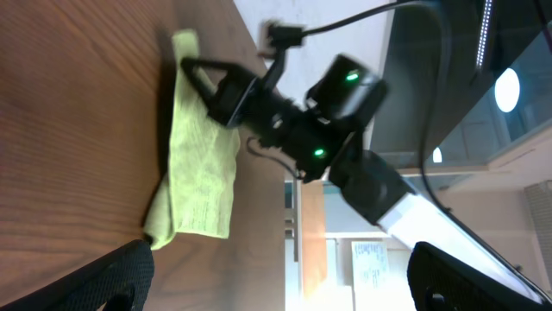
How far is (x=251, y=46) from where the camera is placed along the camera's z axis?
750 millimetres

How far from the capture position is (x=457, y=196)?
3001 mm

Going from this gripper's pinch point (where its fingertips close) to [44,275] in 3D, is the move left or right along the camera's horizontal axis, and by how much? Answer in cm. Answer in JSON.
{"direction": "left", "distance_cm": 17.4}

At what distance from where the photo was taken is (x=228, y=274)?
1.724ft

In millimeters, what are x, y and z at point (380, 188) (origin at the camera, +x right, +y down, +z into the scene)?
(99, 31, 268)

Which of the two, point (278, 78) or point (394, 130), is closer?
point (278, 78)

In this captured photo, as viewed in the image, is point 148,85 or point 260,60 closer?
point 148,85

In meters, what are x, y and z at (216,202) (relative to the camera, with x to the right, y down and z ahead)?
(-0.103, 0.077, 0.466)

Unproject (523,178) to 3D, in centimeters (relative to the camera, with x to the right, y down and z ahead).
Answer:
(237.2, 21.1, 267.9)

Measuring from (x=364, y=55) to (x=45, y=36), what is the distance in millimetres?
817

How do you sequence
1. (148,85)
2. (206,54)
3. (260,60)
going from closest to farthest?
(148,85) < (206,54) < (260,60)

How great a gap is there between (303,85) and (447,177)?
2408 mm

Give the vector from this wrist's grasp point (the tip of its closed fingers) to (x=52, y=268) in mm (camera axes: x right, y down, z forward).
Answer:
(-173, 52, 118)

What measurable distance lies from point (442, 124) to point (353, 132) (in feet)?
4.327

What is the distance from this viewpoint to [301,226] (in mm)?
1323

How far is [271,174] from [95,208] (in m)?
0.643

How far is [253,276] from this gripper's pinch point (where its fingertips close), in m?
0.620

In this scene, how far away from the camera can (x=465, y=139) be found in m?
2.458

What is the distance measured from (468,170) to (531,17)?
6.938 ft

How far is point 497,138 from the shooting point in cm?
237.1

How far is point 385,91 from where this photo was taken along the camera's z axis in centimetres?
27.6

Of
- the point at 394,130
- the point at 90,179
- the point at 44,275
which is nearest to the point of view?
the point at 44,275

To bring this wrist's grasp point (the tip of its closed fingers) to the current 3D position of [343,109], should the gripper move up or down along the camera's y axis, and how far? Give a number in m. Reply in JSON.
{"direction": "up", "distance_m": 0.080}

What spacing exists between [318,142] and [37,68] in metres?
0.246

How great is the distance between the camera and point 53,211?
0.217m

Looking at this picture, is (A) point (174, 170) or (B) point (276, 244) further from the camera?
(B) point (276, 244)

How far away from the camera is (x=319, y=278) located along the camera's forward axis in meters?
1.884
